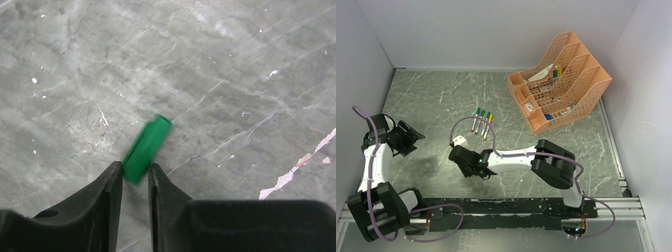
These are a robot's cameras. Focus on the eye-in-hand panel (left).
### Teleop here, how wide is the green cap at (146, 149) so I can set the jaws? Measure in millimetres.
14 mm.

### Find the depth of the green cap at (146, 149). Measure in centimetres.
14.4 cm.

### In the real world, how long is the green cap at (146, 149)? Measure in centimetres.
4.5 cm.

